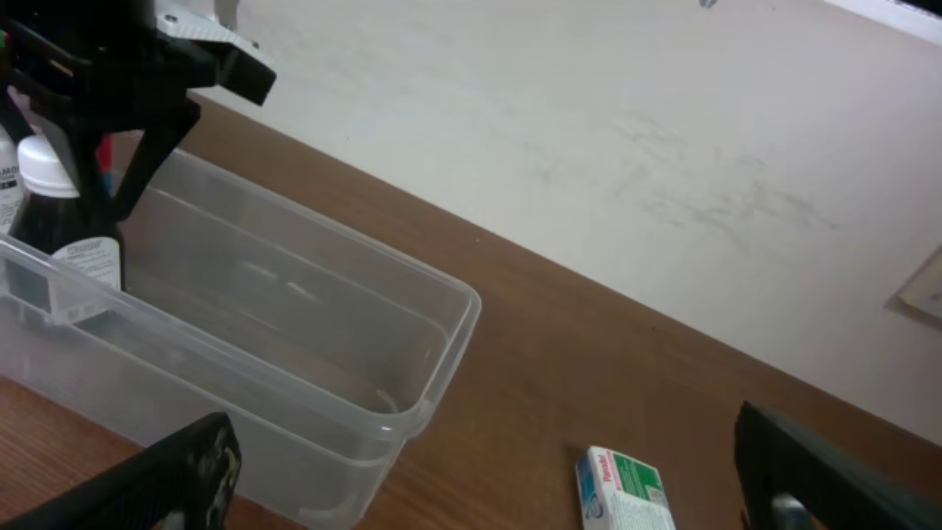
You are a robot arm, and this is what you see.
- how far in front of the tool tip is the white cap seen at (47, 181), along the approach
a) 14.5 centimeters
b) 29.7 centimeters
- a)
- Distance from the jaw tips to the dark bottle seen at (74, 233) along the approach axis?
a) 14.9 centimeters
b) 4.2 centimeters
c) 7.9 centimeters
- a)
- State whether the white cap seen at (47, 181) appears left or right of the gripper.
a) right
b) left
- b)
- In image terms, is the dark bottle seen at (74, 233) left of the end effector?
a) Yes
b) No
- a)
